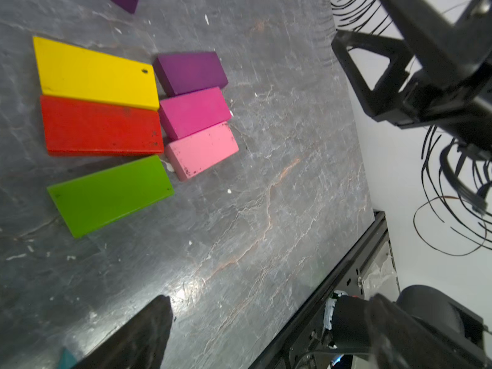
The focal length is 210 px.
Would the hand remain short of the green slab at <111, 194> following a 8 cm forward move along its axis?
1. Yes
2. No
2

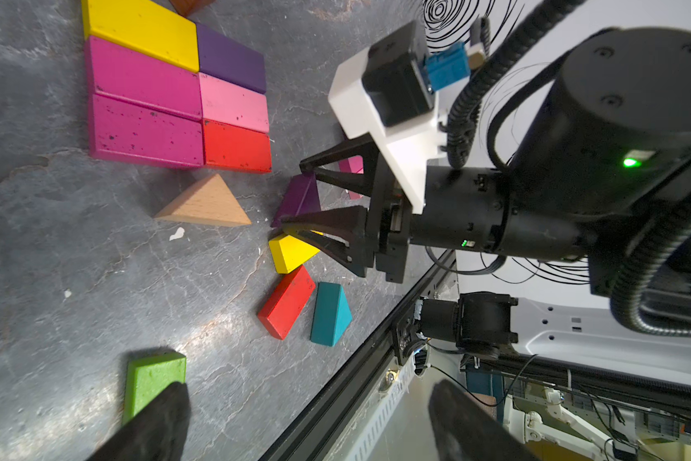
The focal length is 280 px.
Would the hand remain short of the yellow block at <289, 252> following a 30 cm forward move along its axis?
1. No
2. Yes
1

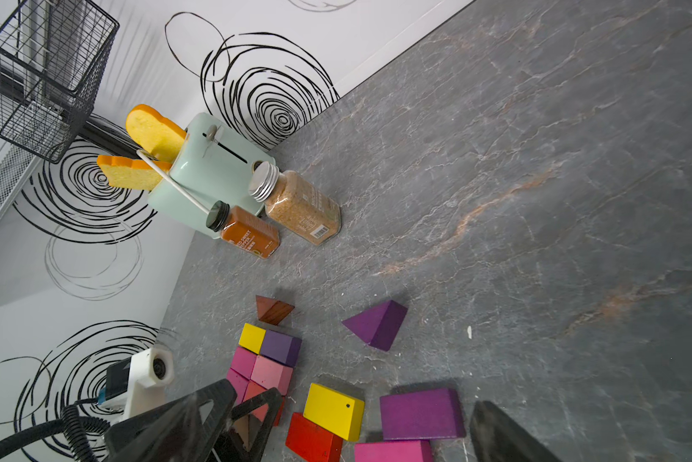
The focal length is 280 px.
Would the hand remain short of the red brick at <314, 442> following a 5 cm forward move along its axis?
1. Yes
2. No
1

